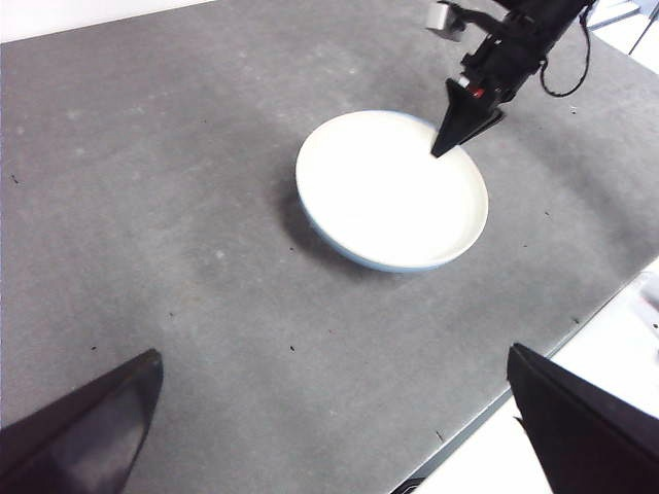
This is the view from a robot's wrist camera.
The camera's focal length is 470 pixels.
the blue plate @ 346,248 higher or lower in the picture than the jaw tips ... Higher.
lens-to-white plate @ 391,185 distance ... 54.8 centimetres.
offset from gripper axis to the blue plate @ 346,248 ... Right: 0.8 centimetres, then down: 9.7 centimetres.
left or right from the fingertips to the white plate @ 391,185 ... Right.
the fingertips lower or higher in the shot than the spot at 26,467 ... Higher.
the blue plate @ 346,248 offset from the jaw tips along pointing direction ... 34.2 centimetres.
